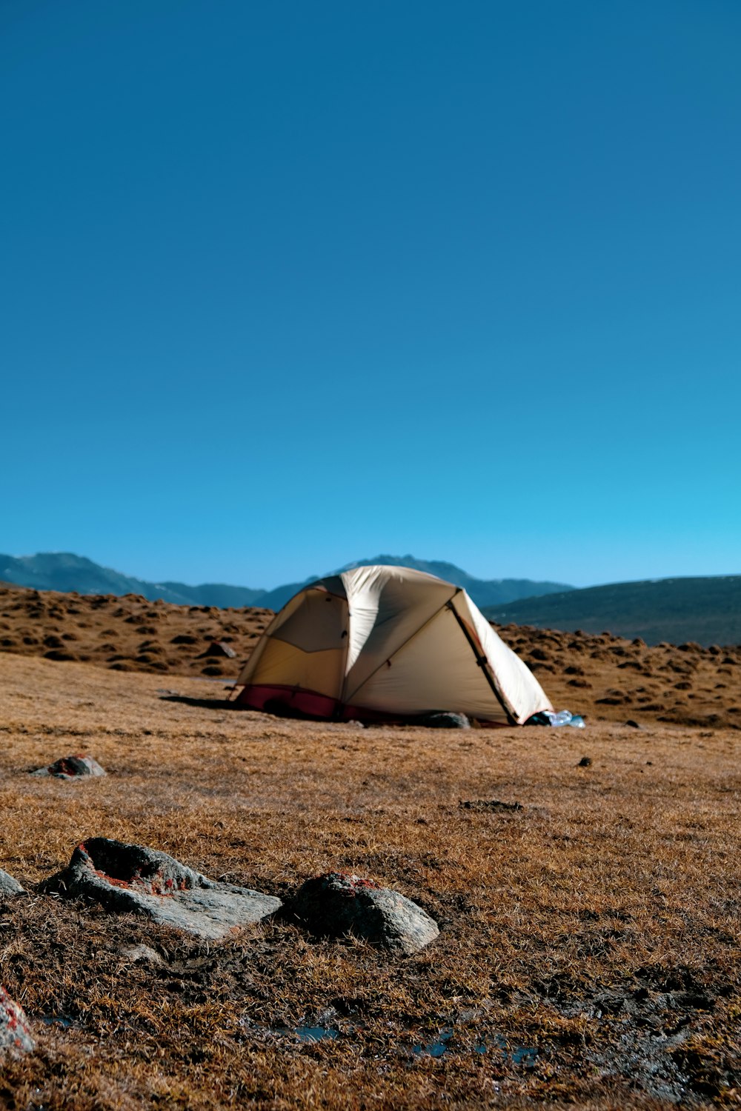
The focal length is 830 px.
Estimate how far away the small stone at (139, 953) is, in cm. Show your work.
Opposite edges: (119, 952), (161, 956)
Real span ≈ 25.3 cm
Span in the image = sqrt((161 - 119)^2 + (956 - 952)^2) = 42 px
Distance from the camera = focal length * real span / span in the image = 830 * 25.3 / 42 = 500.0 cm
